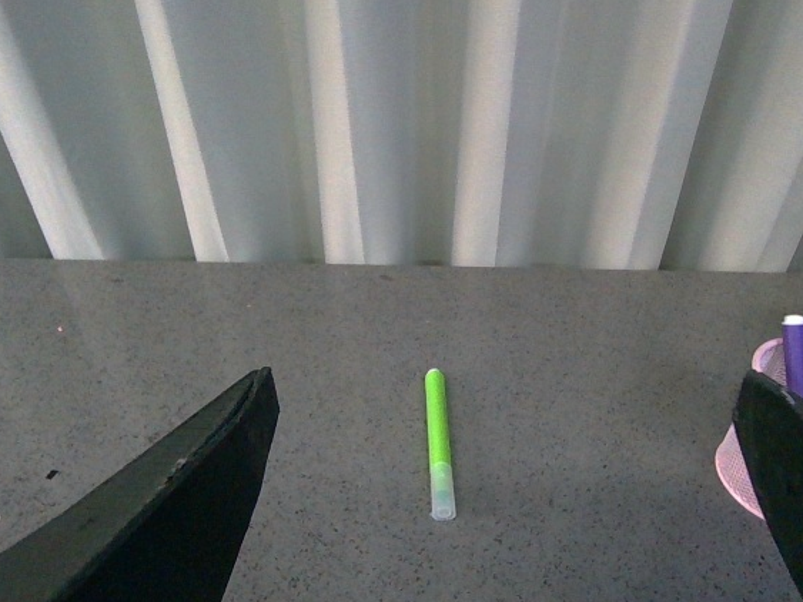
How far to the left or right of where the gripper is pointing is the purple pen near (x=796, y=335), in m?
0.227 metres to the right
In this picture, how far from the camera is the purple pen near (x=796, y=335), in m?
0.383 metres
